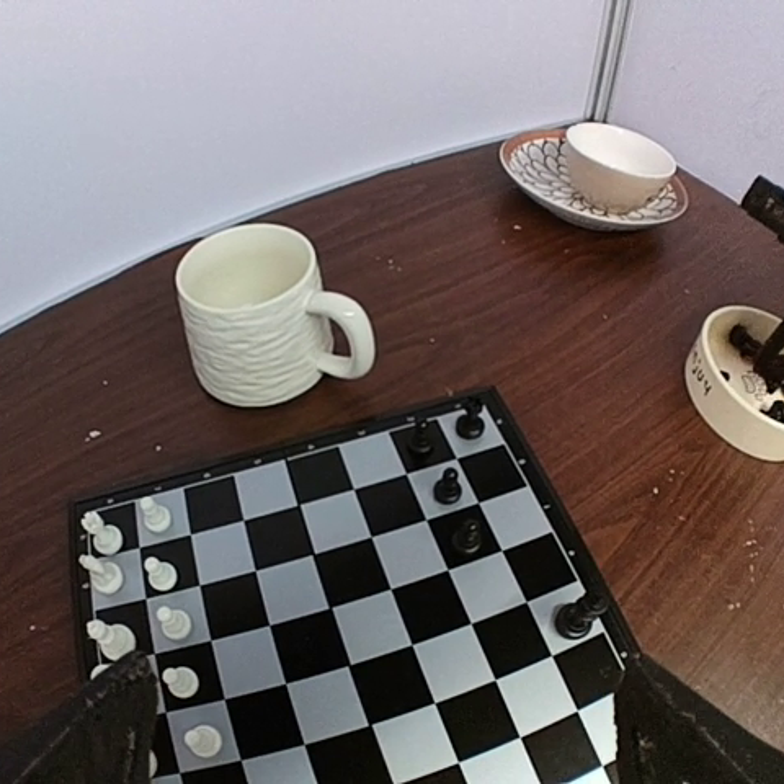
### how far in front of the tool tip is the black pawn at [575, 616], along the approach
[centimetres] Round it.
12

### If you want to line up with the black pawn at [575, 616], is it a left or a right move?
right

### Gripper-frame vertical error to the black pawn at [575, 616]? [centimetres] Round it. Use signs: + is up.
-10

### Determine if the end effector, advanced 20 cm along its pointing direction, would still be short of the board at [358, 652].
No.

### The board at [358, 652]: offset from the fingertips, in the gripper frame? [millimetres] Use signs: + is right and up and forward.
(-14, -126, 117)

